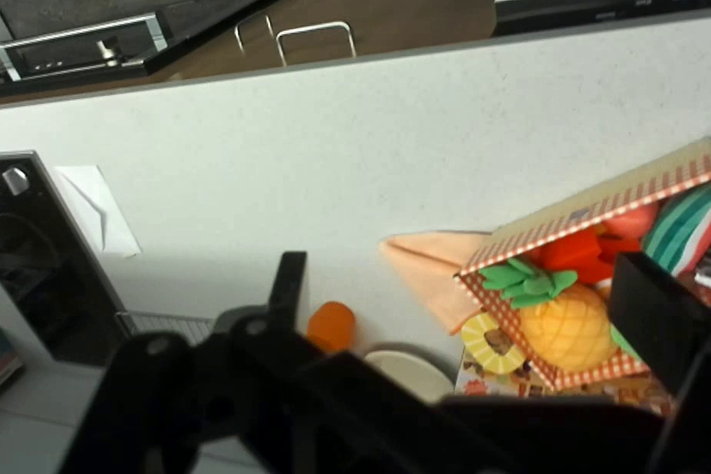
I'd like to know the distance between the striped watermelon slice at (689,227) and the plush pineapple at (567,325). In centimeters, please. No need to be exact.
approximately 14cm

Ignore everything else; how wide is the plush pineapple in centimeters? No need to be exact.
approximately 8cm

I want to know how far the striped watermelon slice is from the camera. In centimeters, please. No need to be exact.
approximately 49cm

